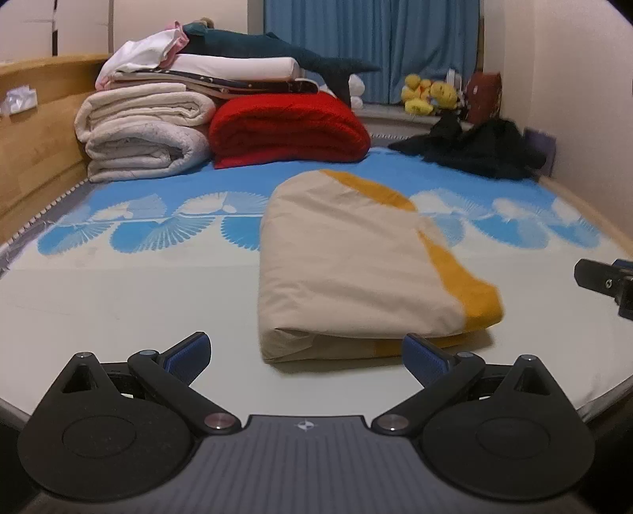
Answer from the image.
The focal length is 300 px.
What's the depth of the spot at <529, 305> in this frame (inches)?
16 inches.
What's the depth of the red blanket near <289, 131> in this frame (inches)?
36 inches.
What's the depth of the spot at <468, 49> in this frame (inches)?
62 inches.
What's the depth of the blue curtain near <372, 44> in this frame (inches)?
65 inches.
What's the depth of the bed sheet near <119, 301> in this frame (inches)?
17 inches.
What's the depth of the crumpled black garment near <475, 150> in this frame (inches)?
40 inches.
